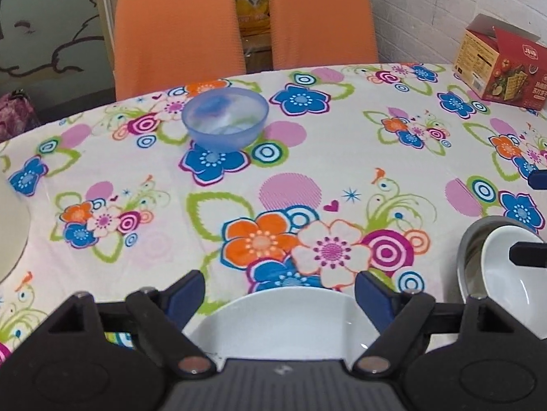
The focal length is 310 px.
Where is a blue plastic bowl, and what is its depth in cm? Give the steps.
Position in the image: (225, 119)
Opposite edges: (185, 126), (268, 114)
Span in the image = sqrt((268 - 185)^2 + (126 - 114)^2) = 84 px
Actual span ≈ 9.5 cm
Distance from the camera = focal length * actual span / span in the image = 310 * 9.5 / 84 = 35.1 cm
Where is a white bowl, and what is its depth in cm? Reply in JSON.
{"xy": [522, 286], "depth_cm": 24.9}
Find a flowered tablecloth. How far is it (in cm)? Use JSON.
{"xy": [338, 158], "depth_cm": 35.1}
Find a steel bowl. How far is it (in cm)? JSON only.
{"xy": [471, 257], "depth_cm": 22.5}
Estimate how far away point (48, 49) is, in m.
0.93
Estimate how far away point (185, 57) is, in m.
0.74
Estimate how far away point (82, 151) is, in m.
0.34
